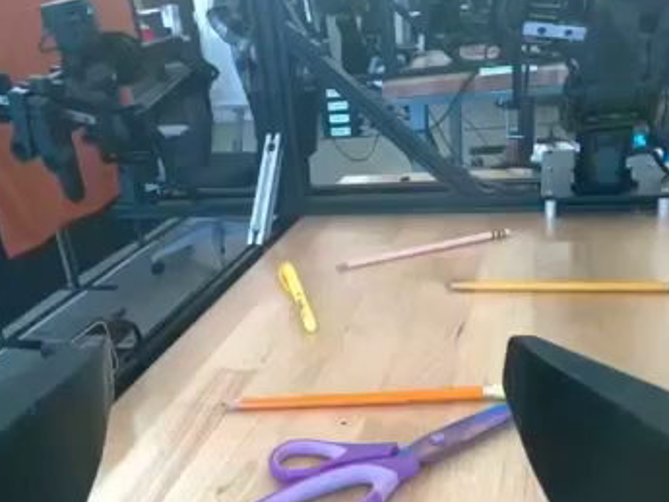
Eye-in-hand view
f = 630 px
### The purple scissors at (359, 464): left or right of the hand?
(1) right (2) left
(1) right

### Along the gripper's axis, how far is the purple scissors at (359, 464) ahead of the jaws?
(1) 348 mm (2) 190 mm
(2) 190 mm

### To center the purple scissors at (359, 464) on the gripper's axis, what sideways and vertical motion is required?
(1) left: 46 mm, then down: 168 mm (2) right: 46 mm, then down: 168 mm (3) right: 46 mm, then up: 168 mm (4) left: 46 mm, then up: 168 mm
(2) right: 46 mm, then down: 168 mm

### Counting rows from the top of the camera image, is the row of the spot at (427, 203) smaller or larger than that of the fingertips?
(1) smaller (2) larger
(1) smaller

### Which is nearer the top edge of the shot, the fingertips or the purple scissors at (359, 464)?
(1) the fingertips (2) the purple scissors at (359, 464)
(1) the fingertips

